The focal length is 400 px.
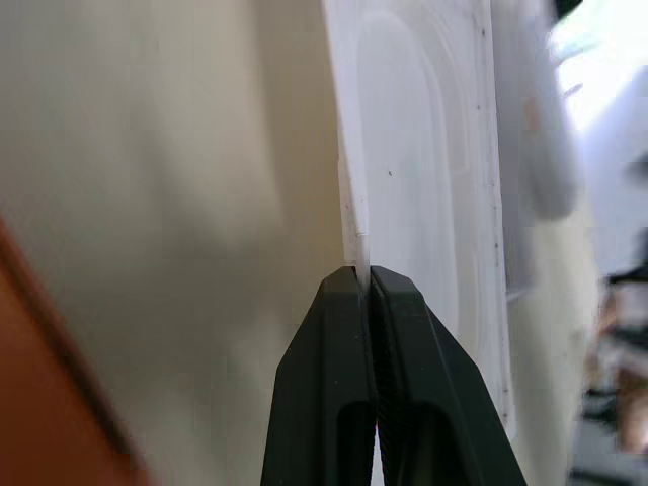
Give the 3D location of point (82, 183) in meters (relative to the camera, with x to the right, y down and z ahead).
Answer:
(-0.050, -0.013, 0.081)

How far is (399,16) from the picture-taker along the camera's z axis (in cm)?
15.9

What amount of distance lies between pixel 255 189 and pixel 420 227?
0.243ft

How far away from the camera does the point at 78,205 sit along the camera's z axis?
80 mm

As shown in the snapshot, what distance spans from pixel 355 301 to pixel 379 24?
12.2cm

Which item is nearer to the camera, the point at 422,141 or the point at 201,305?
the point at 201,305

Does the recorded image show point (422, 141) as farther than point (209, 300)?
Yes

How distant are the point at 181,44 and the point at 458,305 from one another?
14.4 centimetres

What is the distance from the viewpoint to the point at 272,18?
0.130 m

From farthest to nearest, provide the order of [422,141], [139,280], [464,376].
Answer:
1. [422,141]
2. [139,280]
3. [464,376]

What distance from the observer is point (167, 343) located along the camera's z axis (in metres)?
0.089

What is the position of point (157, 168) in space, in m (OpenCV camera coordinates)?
(-0.039, -0.018, 0.094)

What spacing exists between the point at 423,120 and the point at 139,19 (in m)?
0.113

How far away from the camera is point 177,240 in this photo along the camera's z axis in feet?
0.312

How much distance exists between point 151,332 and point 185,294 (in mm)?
12

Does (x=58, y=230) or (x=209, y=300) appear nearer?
(x=58, y=230)

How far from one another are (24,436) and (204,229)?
54mm

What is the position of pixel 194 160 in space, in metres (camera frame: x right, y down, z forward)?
(-0.033, -0.022, 0.102)

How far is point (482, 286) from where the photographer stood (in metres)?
0.193

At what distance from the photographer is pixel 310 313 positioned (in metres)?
0.076

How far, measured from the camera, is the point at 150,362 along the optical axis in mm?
86

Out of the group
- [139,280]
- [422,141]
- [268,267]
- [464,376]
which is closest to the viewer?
[464,376]

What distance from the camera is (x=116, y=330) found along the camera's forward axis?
82mm
